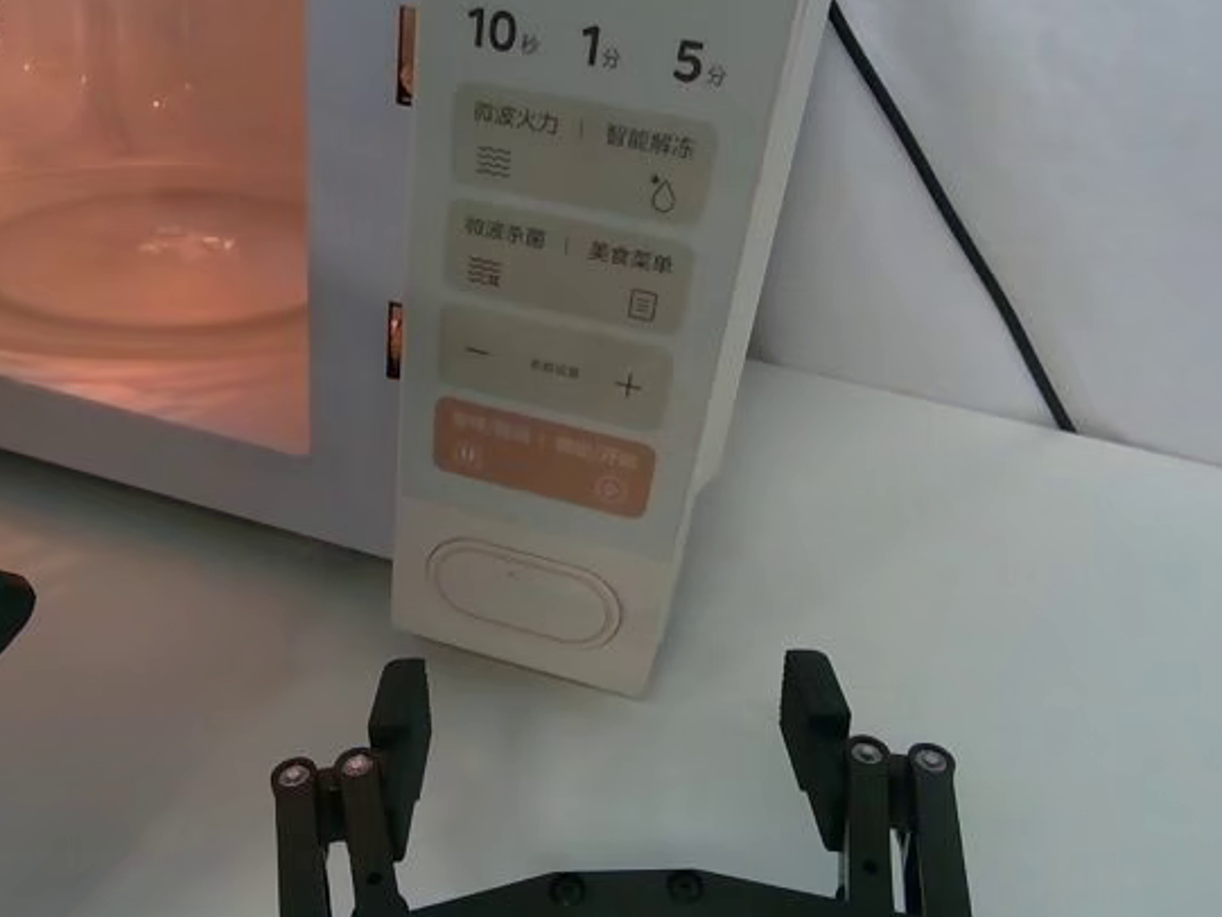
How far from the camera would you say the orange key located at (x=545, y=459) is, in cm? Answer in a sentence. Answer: The orange key located at (x=545, y=459) appears at a camera distance of 23.3 cm.
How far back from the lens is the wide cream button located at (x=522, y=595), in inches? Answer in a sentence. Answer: The wide cream button located at (x=522, y=595) lies at roughly 10.1 in from the camera.
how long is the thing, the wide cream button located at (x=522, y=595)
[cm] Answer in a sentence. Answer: The true length of the wide cream button located at (x=522, y=595), not its pixel size, is 5.7 cm.
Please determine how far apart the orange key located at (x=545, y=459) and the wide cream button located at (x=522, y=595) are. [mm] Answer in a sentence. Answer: The wide cream button located at (x=522, y=595) lies at a distance from the orange key located at (x=545, y=459) of about 47 mm.
